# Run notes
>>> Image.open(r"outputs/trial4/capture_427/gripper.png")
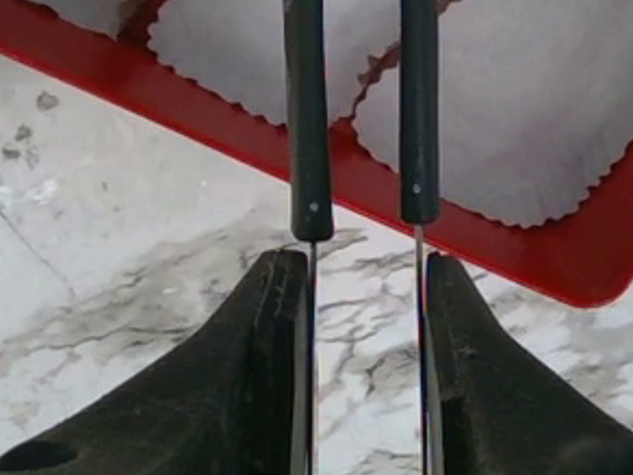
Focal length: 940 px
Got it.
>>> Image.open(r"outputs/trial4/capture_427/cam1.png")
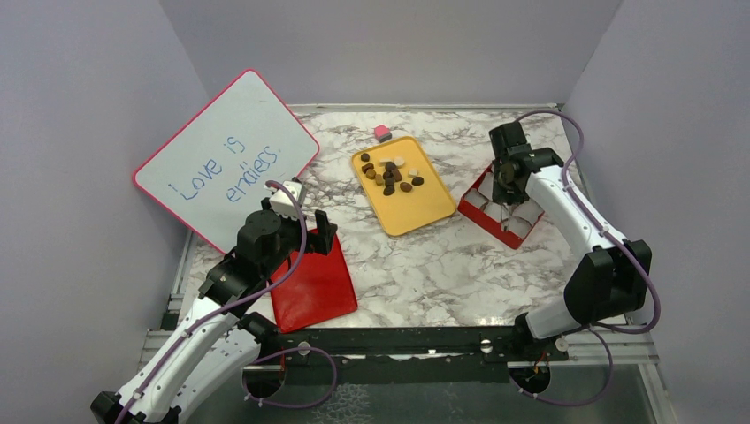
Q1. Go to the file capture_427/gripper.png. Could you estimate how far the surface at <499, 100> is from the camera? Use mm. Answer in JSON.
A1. {"estimate_mm": 276}

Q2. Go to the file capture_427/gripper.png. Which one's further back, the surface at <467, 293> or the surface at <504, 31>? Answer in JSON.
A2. {"estimate": "surface at <504, 31>"}

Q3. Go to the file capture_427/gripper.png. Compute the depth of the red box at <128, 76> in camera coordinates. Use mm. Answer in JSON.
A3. {"estimate_mm": 223}

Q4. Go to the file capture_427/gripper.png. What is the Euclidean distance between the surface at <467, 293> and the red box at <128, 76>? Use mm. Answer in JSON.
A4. {"estimate_mm": 128}

